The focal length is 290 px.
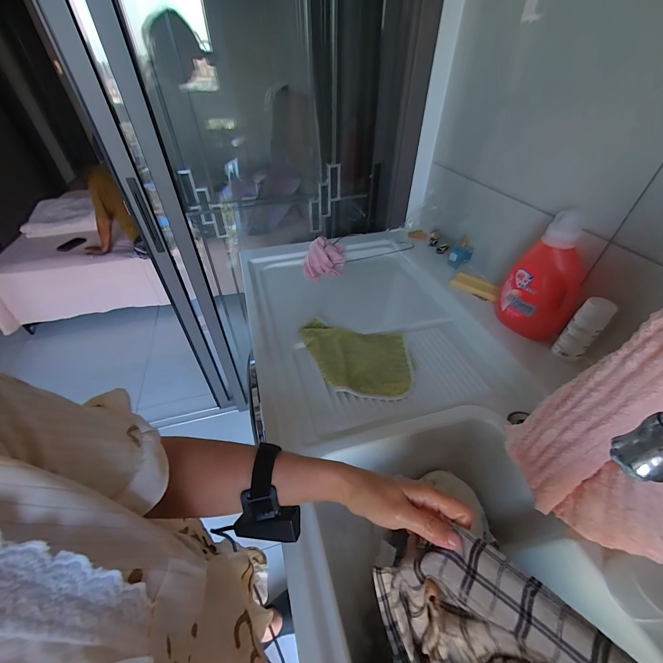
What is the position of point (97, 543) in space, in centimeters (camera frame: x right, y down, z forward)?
(-15.2, 13.7, 19.1)

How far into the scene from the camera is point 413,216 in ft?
3.19

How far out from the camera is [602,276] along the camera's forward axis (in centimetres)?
53.3

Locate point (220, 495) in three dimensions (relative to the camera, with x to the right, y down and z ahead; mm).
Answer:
(-112, 166, 299)

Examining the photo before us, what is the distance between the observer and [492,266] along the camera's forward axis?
0.76 meters

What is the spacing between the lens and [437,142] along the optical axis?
0.94m

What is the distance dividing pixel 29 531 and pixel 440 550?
0.29m

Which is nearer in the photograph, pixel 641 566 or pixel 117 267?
pixel 641 566

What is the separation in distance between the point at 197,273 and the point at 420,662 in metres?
1.09

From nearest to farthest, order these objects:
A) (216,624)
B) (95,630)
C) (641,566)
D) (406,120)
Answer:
(95,630) < (216,624) < (641,566) < (406,120)

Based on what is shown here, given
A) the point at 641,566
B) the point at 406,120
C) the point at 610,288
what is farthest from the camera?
the point at 406,120

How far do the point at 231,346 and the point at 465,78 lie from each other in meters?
1.27

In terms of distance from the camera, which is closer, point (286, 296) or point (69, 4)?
point (69, 4)

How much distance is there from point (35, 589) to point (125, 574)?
5.2 centimetres

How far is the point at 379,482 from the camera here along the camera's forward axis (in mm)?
295

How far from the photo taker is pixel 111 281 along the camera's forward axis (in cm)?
179.8

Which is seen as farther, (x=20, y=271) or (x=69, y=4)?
(x=20, y=271)

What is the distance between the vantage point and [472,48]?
761mm

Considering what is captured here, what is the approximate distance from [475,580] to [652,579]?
272mm

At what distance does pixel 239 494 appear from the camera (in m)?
0.30

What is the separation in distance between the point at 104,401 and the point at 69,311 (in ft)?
7.01

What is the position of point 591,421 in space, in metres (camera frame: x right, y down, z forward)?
(0.280, 0.096, 0.317)

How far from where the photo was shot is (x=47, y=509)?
170mm
